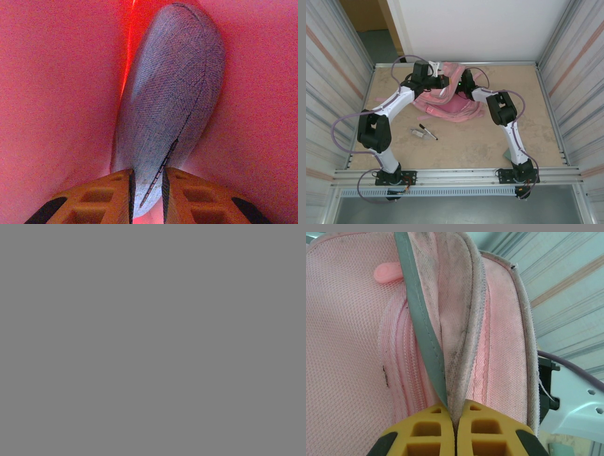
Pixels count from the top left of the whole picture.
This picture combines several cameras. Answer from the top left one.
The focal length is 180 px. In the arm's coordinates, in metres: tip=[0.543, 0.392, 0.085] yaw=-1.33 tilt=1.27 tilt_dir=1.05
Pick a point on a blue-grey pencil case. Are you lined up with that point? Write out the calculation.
Blue-grey pencil case: pixel (172, 88)
Going straight down, the gripper lands at: (149, 176)
Gap right in the image ≈ 0.034 m
Gap up in the image ≈ 0.035 m
Image right, in the arm's axes = (cos(yaw), sin(yaw)) = (cos(-1.33), sin(-1.33)) = (0.238, -0.971)
Image up, in the arm's axes = (-sin(yaw), cos(yaw)) = (0.971, 0.238)
Move = gap right · image right + gap up · image up = 0.034 · (0.238, -0.971) + 0.035 · (0.971, 0.238) = (0.042, -0.025) m
Target = tip + move = (0.543, 0.392) + (0.042, -0.025) = (0.585, 0.367) m
Length of the move = √(0.042² + (-0.025)²) = 0.049 m
Lined up (within 0.02 m)? 0.049 ≥ 0.02, so no
